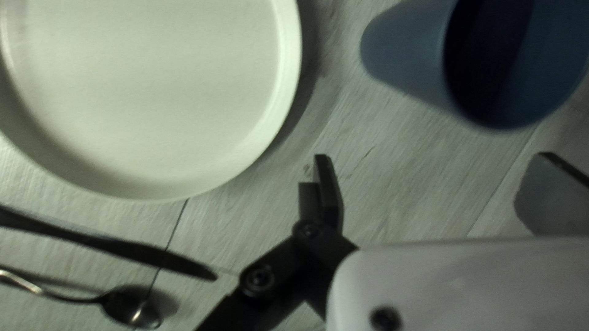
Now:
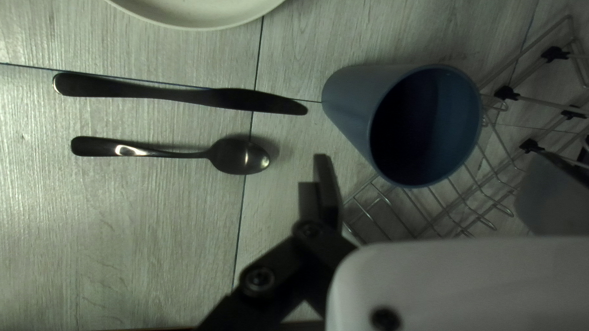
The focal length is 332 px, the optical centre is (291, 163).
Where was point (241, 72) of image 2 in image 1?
[156, 231]
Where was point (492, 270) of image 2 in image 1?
on the gripper
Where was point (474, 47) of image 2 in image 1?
hidden
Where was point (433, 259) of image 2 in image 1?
on the gripper
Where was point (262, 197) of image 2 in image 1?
out of view
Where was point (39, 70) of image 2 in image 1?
out of view
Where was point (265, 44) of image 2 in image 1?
[187, 212]
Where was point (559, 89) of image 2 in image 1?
hidden
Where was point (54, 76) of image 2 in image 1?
out of view
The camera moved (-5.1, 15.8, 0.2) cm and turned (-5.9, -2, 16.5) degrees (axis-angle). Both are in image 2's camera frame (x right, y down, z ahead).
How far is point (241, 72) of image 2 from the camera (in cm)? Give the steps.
Match in image 1: (156, 231)
Lens distortion: small
Without the rotation = (156, 231) rotated by (5.9, 2, -16.5) degrees = (191, 228)
Disparity in y = 228 - 72 = 156 px
Pixels from centre = 228 - 163 = 65 px
Depth = (focal length · move down - pixels from centre · move ahead) / disparity = (332 · 15.8 - 65 · 0.2) / 156 = (5245.6 - 13) / 156 = 5232.6 / 156 = 33.5 cm
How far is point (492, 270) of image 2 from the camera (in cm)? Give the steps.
Match in image 1: it moves with the camera, so can't triangulate
Estimated depth ≈ 7.5 cm
